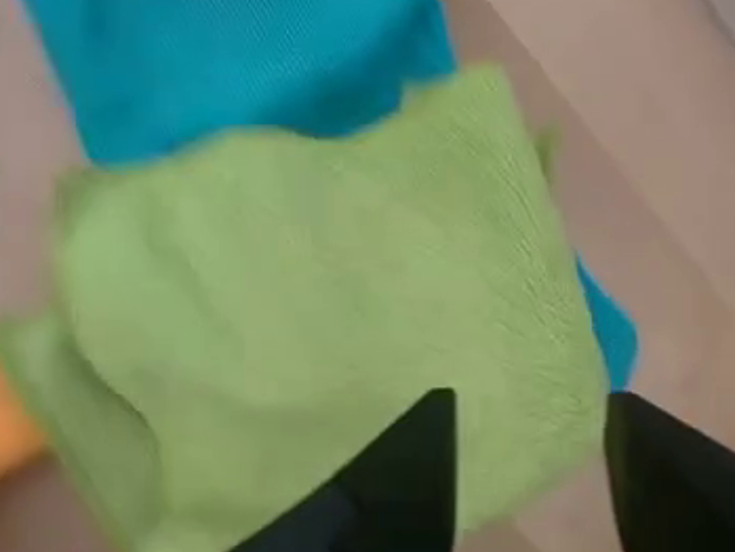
Operator: Find out if the green towel seen at column 312, row 302 is farther than 10 centimeters from the camera
True or false?
Robot: true
Operator: Compare point column 668, row 161 with point column 346, row 178: which one is closer to the camera?
Robot: point column 346, row 178
Operator: Distance of point column 384, row 340 from the lens?
Robot: 21 centimeters
Operator: If you stretched a string from point column 691, row 57 straight to point column 649, row 456, how long would it be?
Robot: 28 centimeters
Operator: distance from camera to point column 540, row 279?
Robot: 22 centimeters
Operator: is point column 691, row 57 closer than 63 centimeters to the camera
True or false?
Robot: true
